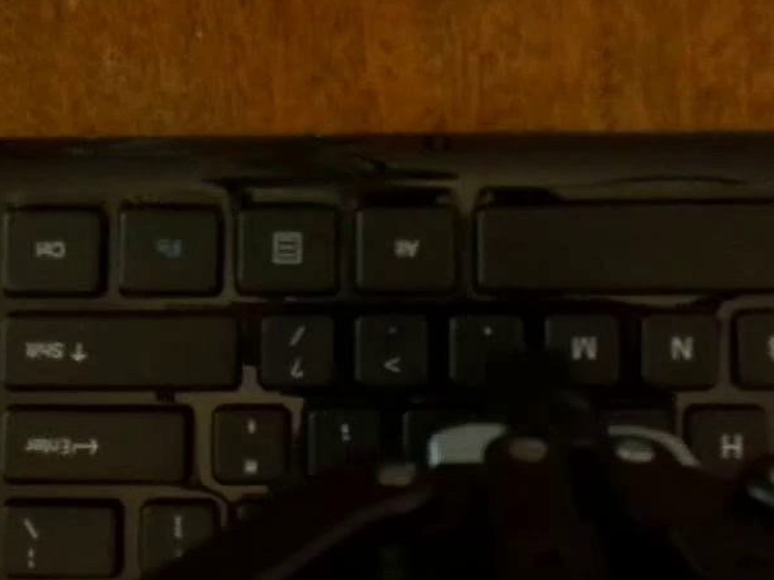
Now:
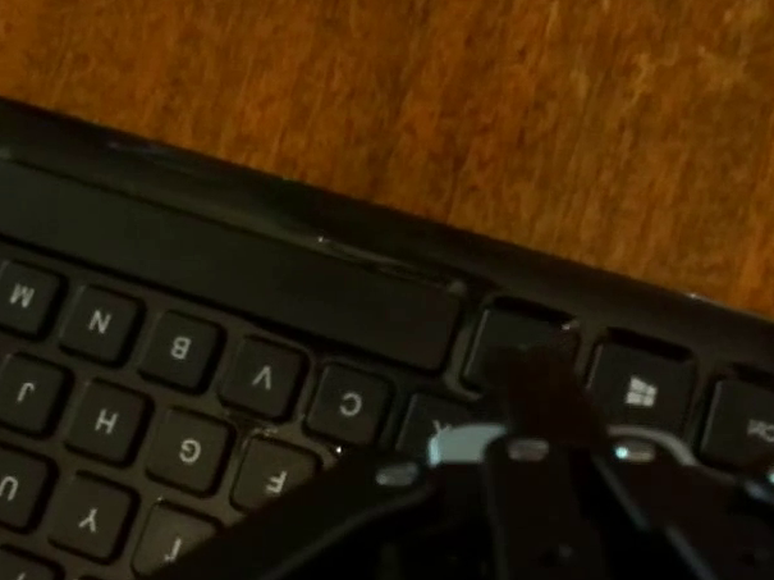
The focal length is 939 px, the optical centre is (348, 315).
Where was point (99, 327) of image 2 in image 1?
[683, 353]
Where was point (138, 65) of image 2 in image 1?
[556, 47]
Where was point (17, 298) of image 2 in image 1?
[580, 352]
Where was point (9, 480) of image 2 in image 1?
hidden
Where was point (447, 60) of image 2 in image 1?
out of view
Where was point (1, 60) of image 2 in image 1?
[394, 87]
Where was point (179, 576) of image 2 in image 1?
on the gripper
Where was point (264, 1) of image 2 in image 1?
out of view
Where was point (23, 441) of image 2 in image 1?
hidden
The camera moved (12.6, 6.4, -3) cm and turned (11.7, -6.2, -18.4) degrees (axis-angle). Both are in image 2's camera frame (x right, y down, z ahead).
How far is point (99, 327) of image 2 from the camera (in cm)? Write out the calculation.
Same point in image 1: (683, 353)
Lens distortion: small
With the camera's turn undone = (683, 353) rotated by (-11.7, 6.2, 18.4) degrees = (754, 685)
Shift in x = 754 - 99 = 655 px
Pixels from centre = 754 - 348 = 406 px
Depth = (focal length * move right - pixels from centre * move ahead) / shift = (939 * 12.6 - 406 * (-3)) / 655 = (11831.4 - (-1218)) / 655 = 13049.4 / 655 = 19.9 cm
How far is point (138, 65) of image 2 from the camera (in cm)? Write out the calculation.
Same point in image 1: (556, 47)
Lens distortion: small
With the camera's turn undone = (556, 47) rotated by (-11.7, 6.2, 18.4) degrees = (701, 332)
Shift in x = 701 - 138 = 563 px
Pixels from centre = 701 - 348 = 353 px
Depth = (focal length * move right - pixels from centre * move ahead) / shift = (939 * 12.6 - 353 * (-3)) / 563 = (11831.4 - (-1059)) / 563 = 12890.4 / 563 = 22.9 cm
